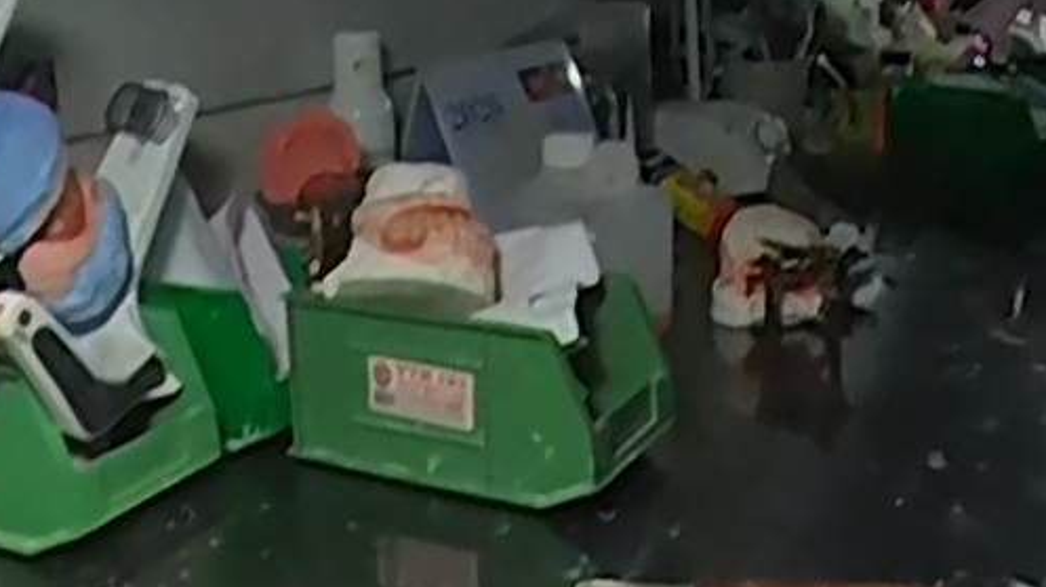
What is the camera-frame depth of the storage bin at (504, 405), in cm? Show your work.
Edges: (290, 407), (673, 386)
Actual span across the line of sight ≈ 19.2 cm
Apparent span = √((673 − 290)² + (407 − 386)²) = 384 px
Focal length ≈ 1360 px
Distance from the camera = focal length × actual span / apparent span = 1360 × 19.2 / 384 = 68.0 cm
